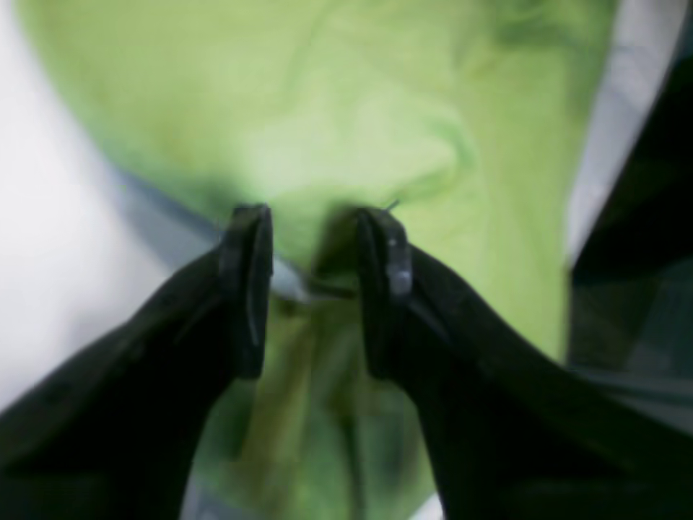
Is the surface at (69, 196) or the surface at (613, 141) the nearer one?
the surface at (69, 196)
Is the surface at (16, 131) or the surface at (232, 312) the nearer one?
the surface at (232, 312)
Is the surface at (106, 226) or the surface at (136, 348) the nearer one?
the surface at (136, 348)
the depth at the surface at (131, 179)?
0.124 m
